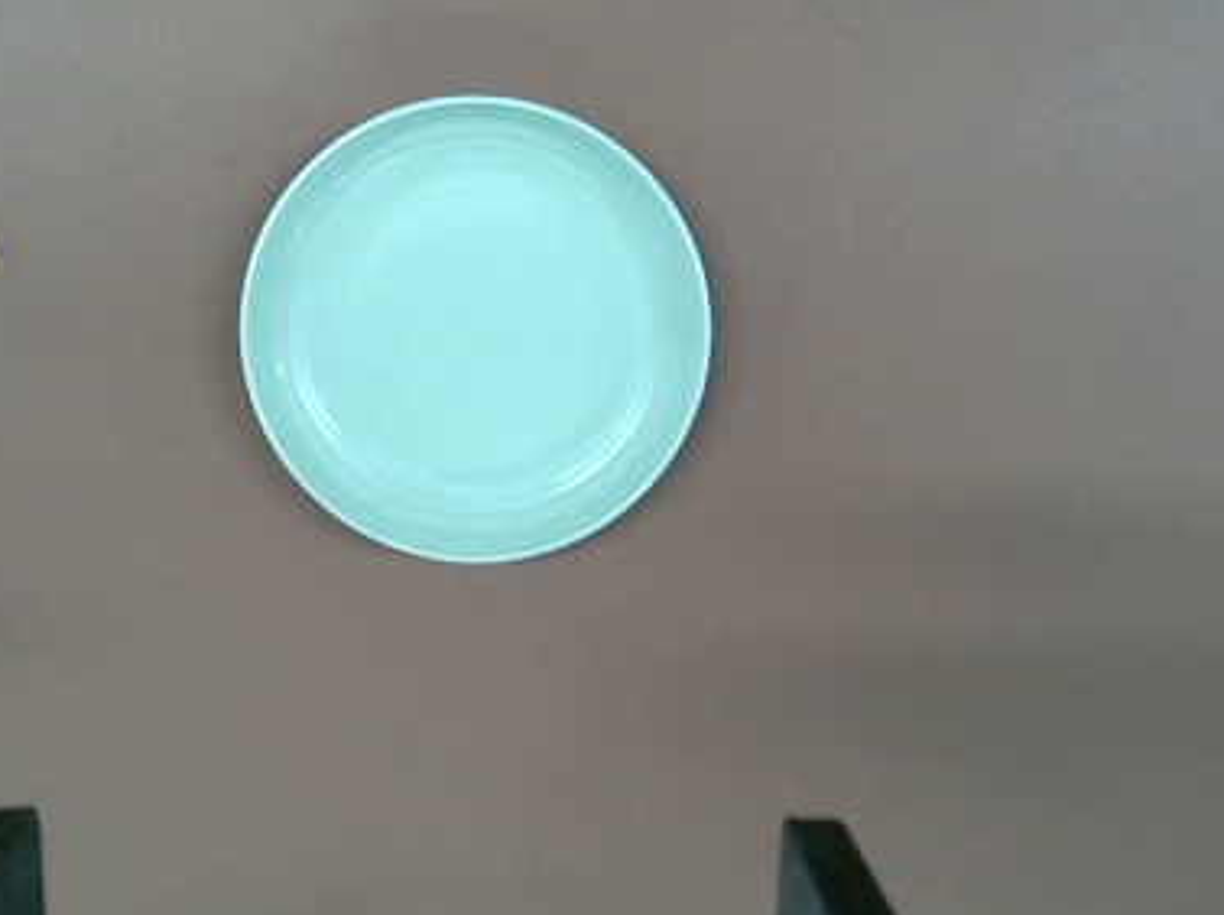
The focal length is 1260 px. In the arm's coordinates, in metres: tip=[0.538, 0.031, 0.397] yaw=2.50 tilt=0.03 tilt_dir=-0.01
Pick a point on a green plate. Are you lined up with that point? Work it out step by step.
Green plate: at (475, 329)
Where the gripper would land: (491, 405)
Error right in the picture ≈ -0.007 m
Error up in the picture ≈ 0.034 m
Picture right, in the arm's axes = (cos(yaw), sin(yaw)) = (cos(2.50), sin(2.50)) = (-0.801, 0.598)
Picture up, in the arm's axes = (-sin(yaw), cos(yaw)) = (-0.598, -0.801)
Move = error right · picture right + error up · picture up = -0.007 · (-0.801, 0.598) + 0.034 · (-0.598, -0.801) = (-0.015, -0.031) m
New position = tip + move = (0.538, 0.031) + (-0.015, -0.031) = (0.523, 0.000) m
Distance to move = √((-0.015)² + (-0.031)²) = 0.034 m
Lined up (within 0.02 m)? 0.034 ≥ 0.02, so no
